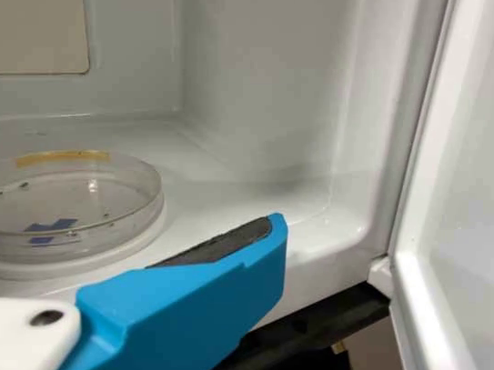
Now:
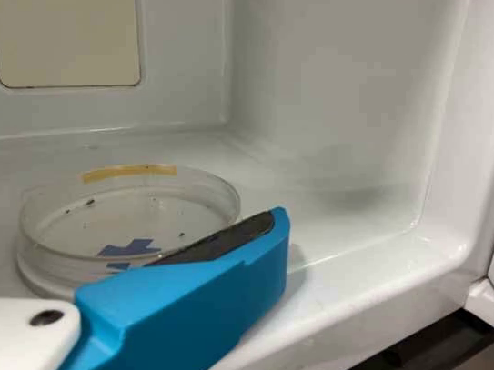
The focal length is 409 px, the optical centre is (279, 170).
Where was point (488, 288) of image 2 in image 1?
[386, 264]
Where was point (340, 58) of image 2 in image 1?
[269, 54]
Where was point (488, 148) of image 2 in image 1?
[380, 140]
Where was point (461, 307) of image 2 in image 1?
[365, 280]
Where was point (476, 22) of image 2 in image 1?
[370, 27]
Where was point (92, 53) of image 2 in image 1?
[40, 41]
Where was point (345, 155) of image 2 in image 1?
[274, 145]
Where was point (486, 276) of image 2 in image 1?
[386, 254]
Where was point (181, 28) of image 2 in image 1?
[129, 20]
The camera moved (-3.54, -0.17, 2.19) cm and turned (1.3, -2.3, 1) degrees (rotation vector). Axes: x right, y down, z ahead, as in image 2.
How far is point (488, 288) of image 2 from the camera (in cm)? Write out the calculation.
Match in image 1: (386, 264)
Lens distortion: small
With the camera's turn undone = (386, 264) rotated by (-1.3, 2.3, -1) degrees = (406, 273)
Parallax in x = 406 - 488 = -82 px
Pixels from centre = 406 - 279 = 127 px
Depth = (focal length * move right - pixels from centre * move ahead) / parallax = (409 * (-3.54) - 127 * 2.19) / (-82) = (-1447.86 - 278.13) / (-82) = -1725.99 / (-82) = 21.0 cm
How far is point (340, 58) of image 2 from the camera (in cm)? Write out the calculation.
Match in image 1: (269, 54)
Lens distortion: small
With the camera's turn undone = (269, 54) rotated by (-1.3, 2.3, -1) degrees = (284, 64)
Parallax in x = 284 - 340 = -56 px
Pixels from centre = 284 - 279 = 5 px
Depth = (focal length * move right - pixels from centre * move ahead) / parallax = (409 * (-3.54) - 5 * 2.19) / (-56) = (-1447.86 - 10.95) / (-56) = -1458.81 / (-56) = 26.1 cm
